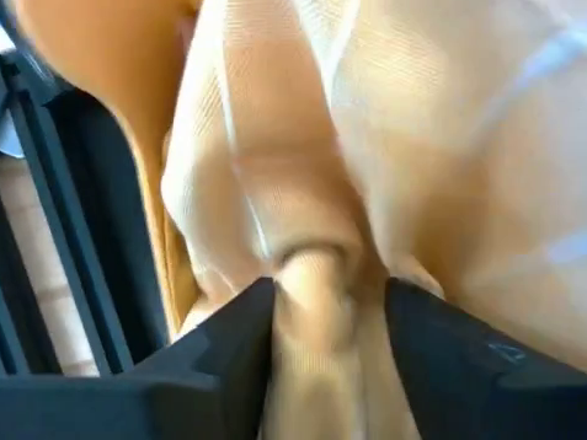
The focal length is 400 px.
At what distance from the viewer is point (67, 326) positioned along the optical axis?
0.710ft

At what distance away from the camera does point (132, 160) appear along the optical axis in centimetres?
20.1

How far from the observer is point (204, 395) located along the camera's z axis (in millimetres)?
48

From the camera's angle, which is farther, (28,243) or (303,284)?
(28,243)

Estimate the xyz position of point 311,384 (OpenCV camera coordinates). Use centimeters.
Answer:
(0.4, 3.3, 8.0)

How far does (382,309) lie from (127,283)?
0.494 feet

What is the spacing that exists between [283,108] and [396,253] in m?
0.043

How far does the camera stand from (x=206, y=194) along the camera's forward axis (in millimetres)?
99

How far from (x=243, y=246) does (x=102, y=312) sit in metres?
0.132

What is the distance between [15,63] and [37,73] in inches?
0.62

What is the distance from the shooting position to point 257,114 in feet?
0.302

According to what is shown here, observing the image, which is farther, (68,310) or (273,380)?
(68,310)

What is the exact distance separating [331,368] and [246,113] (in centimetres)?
5.9

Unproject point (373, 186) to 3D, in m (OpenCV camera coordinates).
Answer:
(0.019, -0.008, 0.094)

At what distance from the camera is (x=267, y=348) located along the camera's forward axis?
8.7 centimetres

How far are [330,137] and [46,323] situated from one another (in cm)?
20.4

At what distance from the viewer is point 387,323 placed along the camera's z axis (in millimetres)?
101

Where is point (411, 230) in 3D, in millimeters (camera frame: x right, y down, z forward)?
(29, 3, 96)

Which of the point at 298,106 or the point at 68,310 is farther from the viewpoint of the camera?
the point at 68,310

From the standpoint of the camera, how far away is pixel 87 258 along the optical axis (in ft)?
0.642

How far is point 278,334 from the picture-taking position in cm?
8.4
